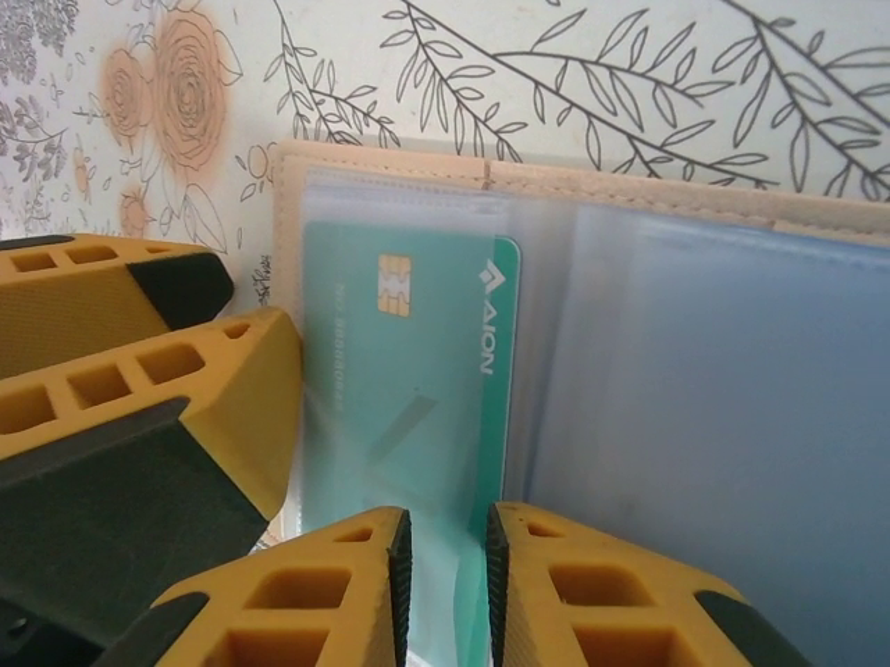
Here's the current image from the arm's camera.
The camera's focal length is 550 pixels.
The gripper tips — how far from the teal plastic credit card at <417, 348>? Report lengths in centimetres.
I estimate 3.3 cm.
